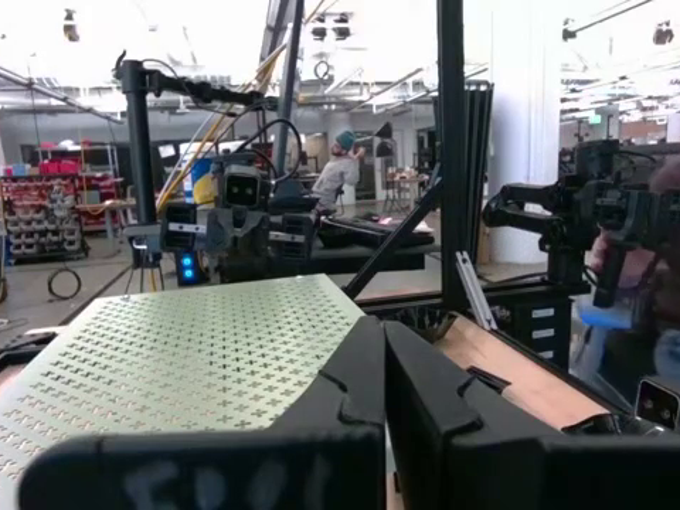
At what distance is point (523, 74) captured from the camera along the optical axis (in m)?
3.58

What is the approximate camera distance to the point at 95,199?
13.845 feet

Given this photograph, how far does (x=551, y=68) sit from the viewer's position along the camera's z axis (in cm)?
348.9

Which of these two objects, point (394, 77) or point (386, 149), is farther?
point (394, 77)

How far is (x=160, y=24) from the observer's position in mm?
3965

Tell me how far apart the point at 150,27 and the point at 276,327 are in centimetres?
452.2

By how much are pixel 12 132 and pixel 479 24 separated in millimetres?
4184

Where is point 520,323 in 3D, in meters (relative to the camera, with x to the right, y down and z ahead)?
(0.339, 0.129, 0.852)

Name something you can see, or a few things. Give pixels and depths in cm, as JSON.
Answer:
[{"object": "mat", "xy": [194, 353], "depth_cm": 21.9}]

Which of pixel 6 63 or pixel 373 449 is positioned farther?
pixel 6 63

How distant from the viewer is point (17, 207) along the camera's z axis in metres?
4.01

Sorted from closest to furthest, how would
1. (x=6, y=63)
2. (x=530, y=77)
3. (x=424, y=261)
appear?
(x=424, y=261) < (x=530, y=77) < (x=6, y=63)

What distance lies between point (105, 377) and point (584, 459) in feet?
0.69

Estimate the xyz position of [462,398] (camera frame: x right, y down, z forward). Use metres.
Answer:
(0.018, 0.021, 0.068)

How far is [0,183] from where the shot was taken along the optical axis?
3977 mm

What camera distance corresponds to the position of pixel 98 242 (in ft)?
14.75

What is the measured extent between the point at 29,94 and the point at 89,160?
0.72 m

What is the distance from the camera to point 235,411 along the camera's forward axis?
17.4 centimetres
